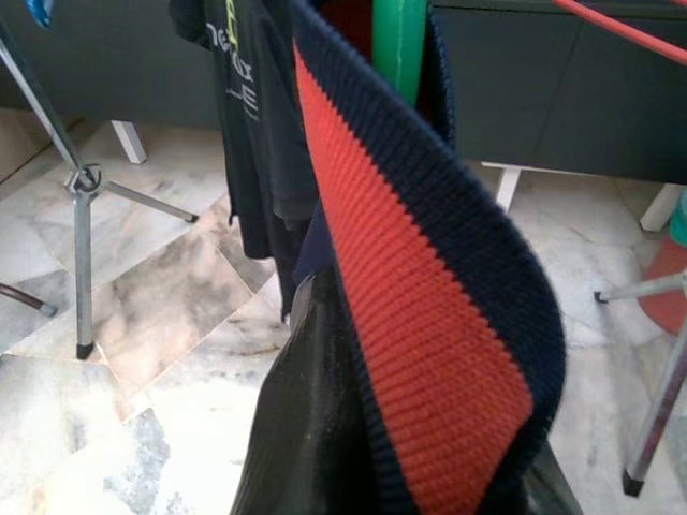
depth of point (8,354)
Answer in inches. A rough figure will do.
35 in
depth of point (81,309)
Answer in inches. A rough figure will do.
34 in
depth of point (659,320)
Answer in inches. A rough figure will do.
35 in
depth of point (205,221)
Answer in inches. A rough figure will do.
45 in
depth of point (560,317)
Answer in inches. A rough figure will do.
2 in
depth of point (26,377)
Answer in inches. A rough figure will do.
34 in
